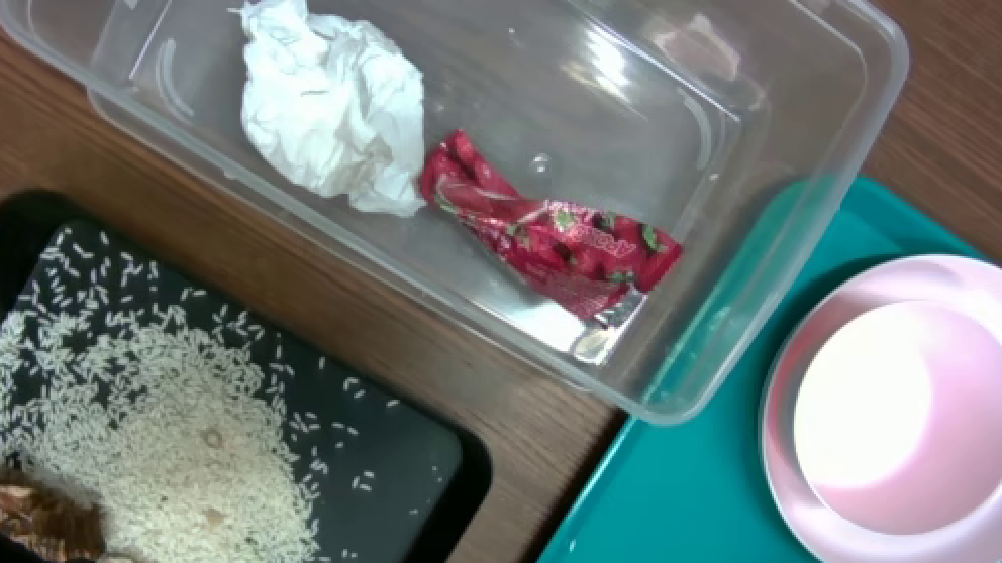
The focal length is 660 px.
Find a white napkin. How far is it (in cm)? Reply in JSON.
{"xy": [334, 81], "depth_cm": 30.6}
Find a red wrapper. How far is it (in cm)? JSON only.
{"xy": [586, 253], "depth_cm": 30.6}
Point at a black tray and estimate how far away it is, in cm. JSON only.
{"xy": [396, 525], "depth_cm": 36.5}
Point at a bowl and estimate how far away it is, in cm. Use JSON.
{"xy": [914, 521], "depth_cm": 36.5}
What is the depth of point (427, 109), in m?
0.345
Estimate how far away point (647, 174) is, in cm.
35.7
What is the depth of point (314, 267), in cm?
35.0
